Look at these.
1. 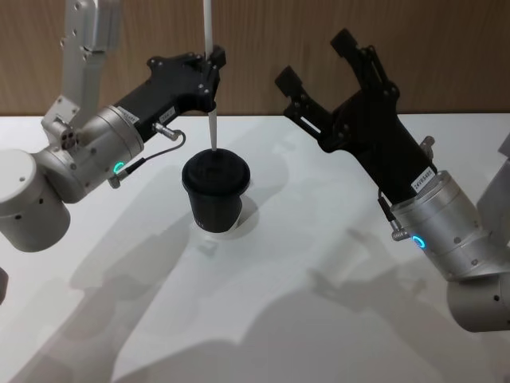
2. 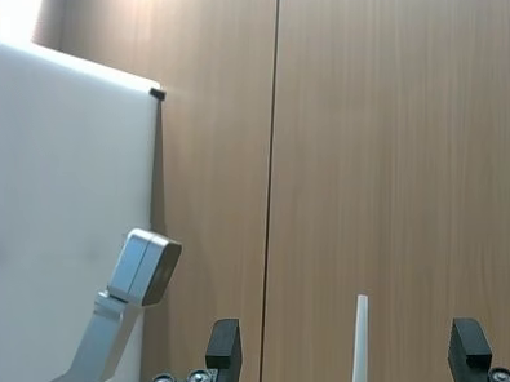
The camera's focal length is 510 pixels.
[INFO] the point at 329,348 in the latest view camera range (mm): 612
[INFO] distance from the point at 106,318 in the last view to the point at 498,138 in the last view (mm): 383
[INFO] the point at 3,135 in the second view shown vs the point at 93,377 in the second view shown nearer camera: point at 93,377 in the second view shown
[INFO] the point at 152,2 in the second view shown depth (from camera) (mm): 1126
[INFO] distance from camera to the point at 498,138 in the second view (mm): 470
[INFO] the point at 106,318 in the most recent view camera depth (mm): 305
